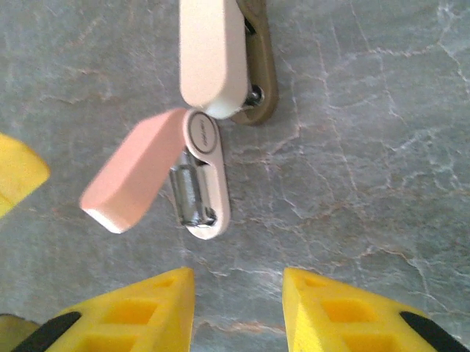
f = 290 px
Operator: how far forward must the claw go to be level with the cream stapler near (213, 51)
Tell me briefly.
Robot: 44 mm along the approach axis.
Operator: aligned with the cream stapler near (213, 51) within 40 mm? (yes/no)
Robot: No.
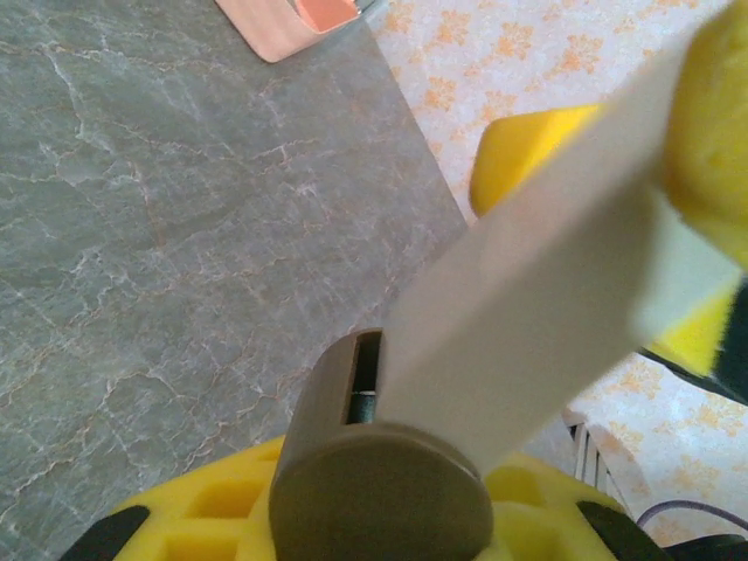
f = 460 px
Operator: how far forward must the claw go to be level with the pink tray near (275, 29)
Tell me briefly.
Robot: 295 mm along the approach axis.
Operator: aligned with the pink tray near (275, 29) within 47 mm? (yes/no)
Robot: No.
